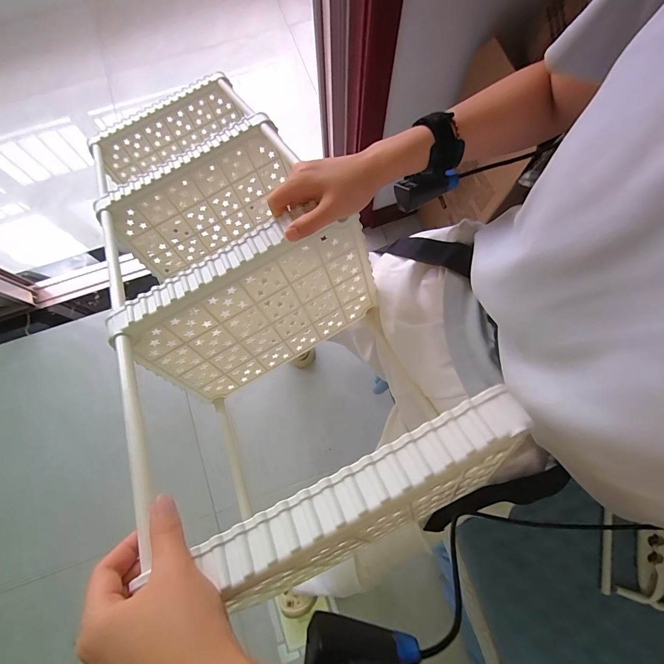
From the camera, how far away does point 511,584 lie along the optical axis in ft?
2.032

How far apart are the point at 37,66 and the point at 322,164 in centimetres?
168.8

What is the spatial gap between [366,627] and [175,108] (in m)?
0.763

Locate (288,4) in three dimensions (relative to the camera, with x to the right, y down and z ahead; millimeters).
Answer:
(-179, -1354, 1437)

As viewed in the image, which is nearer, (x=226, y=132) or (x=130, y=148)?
(x=226, y=132)

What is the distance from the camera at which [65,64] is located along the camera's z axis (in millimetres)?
1334

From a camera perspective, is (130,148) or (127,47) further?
(127,47)

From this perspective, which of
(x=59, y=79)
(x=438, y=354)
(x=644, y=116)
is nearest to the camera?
(x=644, y=116)

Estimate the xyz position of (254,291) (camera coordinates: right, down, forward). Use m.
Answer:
(-0.082, -0.043, 0.367)

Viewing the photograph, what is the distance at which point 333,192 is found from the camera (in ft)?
1.032

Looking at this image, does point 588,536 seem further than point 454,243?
Yes

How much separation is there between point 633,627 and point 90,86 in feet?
7.733

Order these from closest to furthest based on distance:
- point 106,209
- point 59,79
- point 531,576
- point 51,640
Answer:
point 106,209 → point 531,576 → point 51,640 → point 59,79

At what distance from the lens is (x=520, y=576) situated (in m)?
0.625

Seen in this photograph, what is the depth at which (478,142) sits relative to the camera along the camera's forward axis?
1.123 feet

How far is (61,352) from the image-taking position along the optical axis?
1161 millimetres

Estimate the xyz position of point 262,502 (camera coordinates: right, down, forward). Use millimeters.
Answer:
(-205, 503, 1014)

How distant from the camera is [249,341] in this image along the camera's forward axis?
417 millimetres

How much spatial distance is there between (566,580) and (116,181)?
1.095 meters

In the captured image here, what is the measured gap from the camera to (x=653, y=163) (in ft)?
0.526

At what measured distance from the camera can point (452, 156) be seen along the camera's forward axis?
344 mm

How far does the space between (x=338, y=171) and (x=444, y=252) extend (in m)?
0.147

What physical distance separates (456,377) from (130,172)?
0.680m
